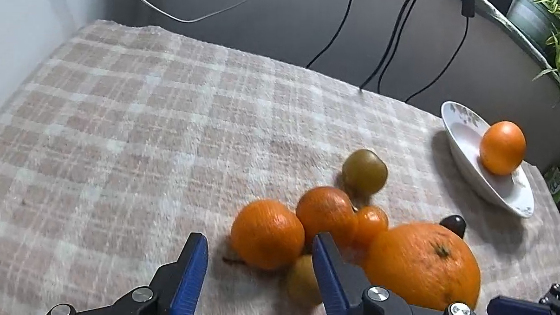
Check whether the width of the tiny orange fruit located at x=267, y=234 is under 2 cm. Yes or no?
no
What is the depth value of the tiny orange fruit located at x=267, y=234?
12.7 cm
